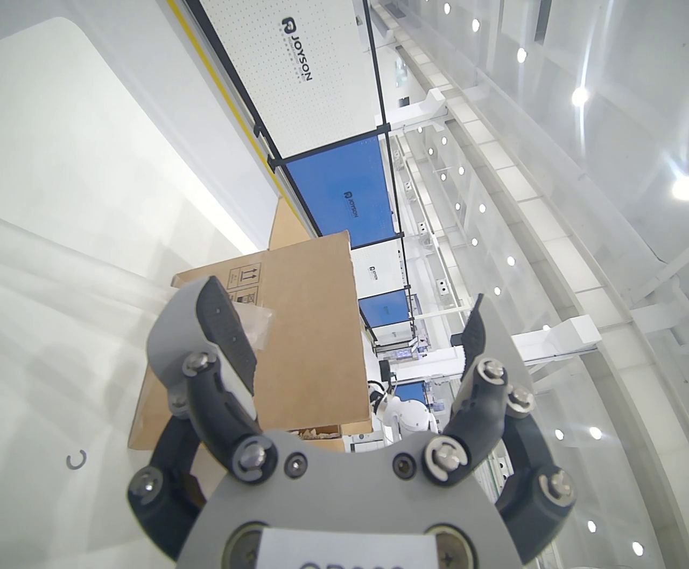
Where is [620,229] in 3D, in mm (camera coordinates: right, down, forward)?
(4190, -852, 3715)

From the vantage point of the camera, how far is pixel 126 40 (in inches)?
40.53

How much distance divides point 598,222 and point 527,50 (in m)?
3.509

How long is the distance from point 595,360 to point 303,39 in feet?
19.997

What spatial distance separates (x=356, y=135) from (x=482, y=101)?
5.677m

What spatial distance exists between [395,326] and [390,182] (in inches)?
128.89

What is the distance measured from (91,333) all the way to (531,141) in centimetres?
681.8

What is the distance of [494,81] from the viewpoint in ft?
17.914

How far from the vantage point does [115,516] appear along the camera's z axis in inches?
9.31

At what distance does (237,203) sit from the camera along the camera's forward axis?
1773 millimetres

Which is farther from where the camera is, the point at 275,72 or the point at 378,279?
the point at 378,279

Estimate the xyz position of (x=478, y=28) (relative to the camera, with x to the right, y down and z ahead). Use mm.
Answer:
(2785, -5689, 5249)

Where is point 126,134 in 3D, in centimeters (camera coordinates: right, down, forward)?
(-32.6, -21.7, 34.9)

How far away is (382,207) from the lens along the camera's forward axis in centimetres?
295.2

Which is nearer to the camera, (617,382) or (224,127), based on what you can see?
(224,127)

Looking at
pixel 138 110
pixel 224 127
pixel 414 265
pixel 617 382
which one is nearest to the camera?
pixel 138 110

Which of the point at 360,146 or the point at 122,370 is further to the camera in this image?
the point at 360,146

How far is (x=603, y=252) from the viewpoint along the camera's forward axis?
4.096 metres

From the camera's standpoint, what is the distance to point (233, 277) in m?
0.348

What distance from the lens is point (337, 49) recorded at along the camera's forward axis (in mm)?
1752

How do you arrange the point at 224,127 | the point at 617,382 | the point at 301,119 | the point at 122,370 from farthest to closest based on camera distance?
the point at 617,382, the point at 301,119, the point at 224,127, the point at 122,370

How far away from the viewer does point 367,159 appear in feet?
8.061

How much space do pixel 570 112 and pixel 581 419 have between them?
18.042 ft
